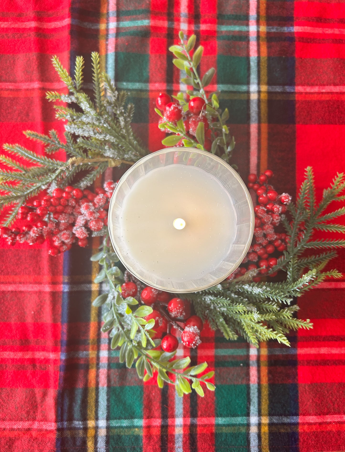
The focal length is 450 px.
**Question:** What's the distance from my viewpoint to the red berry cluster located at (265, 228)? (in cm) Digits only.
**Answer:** 29

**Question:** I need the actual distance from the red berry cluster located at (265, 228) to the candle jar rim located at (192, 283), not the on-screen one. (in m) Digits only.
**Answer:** 0.06

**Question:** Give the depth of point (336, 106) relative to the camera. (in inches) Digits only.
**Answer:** 13

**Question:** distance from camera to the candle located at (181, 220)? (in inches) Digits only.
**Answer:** 11

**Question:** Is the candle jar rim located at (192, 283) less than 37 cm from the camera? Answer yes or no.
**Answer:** yes

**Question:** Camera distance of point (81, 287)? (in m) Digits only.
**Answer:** 0.33

